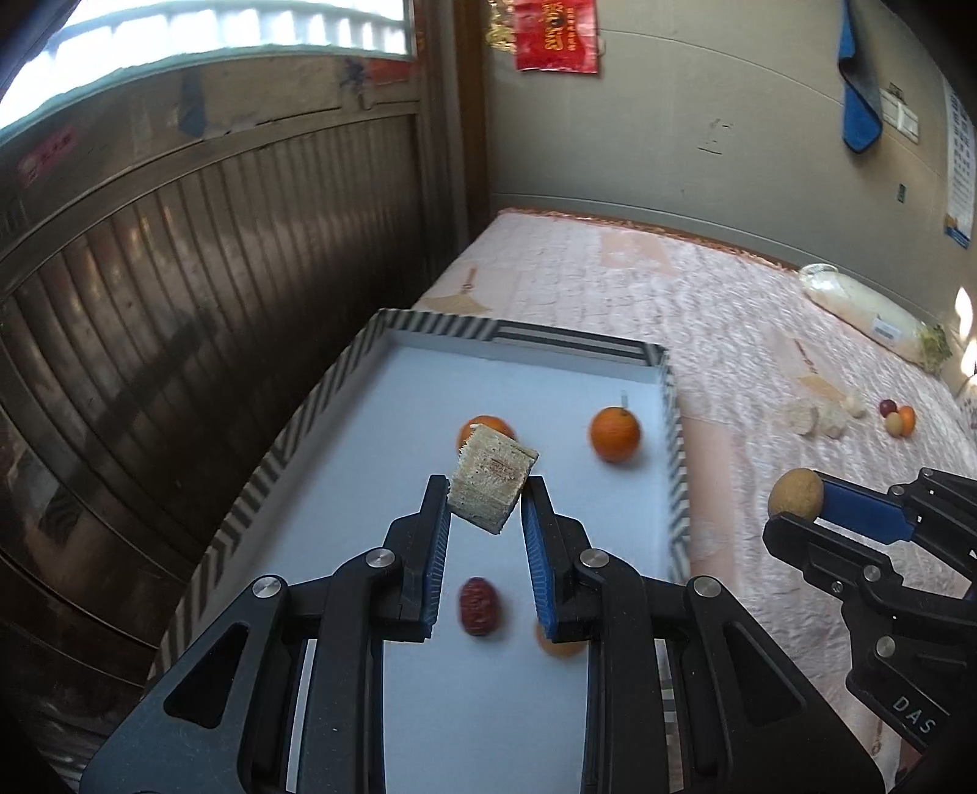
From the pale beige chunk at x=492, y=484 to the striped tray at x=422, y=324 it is 20.9 centimetres.
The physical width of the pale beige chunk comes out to 2.0 centimetres.
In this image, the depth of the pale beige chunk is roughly 10.6 centimetres.
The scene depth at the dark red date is 14.7 centimetres.
